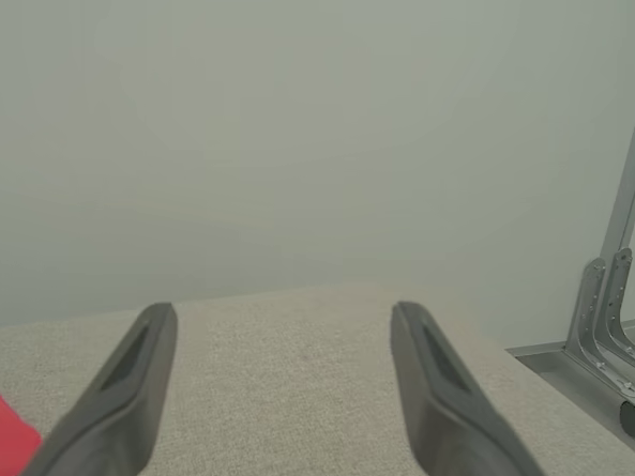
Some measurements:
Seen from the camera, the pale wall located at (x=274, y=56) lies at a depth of 25.8 in.
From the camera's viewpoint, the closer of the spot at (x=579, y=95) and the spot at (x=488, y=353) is the spot at (x=488, y=353).
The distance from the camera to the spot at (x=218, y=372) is 13.3 in.
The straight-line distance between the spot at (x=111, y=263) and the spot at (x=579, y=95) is 27.5 in.
